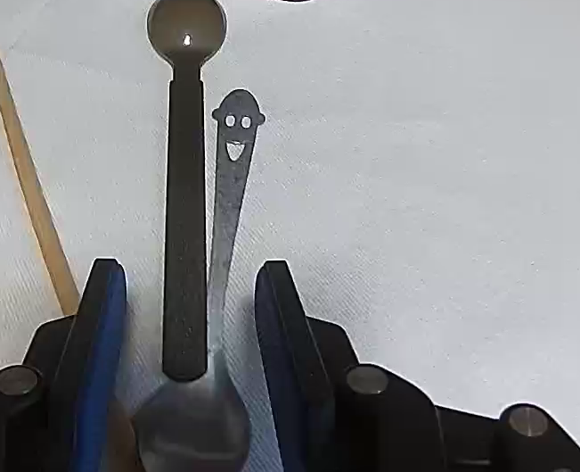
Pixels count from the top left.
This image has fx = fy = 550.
nearer the camera? the spot at pixel <447, 329> or the spot at pixel <534, 418>
Answer:
the spot at pixel <534, 418>
nearer the camera? the spot at pixel <392, 395> or the spot at pixel <441, 128>
Answer:
the spot at pixel <392, 395>
Is the spot at pixel <306, 81> in excess of 80 mm from the lens? Answer yes or no.
Answer:
yes
What's the z-distance of the spot at pixel <530, 173> from the camera (millimetres)?
Answer:
approx. 205 mm
Guess how far the spot at pixel <551, 261> is from the lens. Use millimetres.
Answer:
approx. 187 mm
